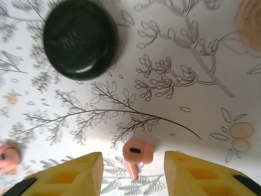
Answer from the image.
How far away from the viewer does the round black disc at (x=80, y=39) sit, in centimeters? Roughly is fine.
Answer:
9 cm
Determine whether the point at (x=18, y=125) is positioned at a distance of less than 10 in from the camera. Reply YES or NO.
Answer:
YES
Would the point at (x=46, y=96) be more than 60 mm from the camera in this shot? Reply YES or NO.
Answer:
YES
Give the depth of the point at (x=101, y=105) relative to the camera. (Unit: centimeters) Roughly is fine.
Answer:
12 cm
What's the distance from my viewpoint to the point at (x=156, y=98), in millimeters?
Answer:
107 mm
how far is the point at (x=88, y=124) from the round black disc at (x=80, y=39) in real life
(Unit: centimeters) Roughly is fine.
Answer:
6 cm
